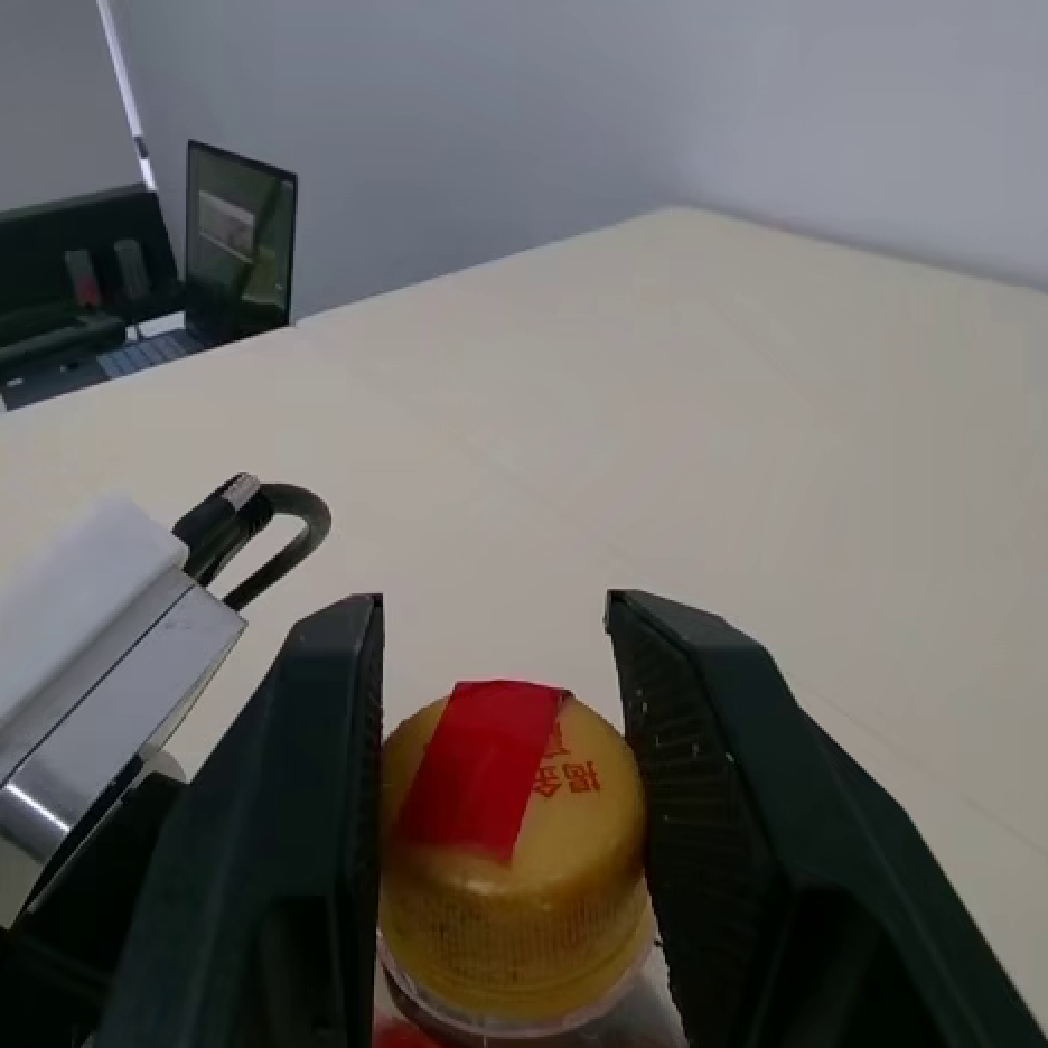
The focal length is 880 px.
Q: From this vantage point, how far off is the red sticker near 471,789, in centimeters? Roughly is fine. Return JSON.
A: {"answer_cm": 8}
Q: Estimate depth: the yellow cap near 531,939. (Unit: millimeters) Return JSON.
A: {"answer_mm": 76}
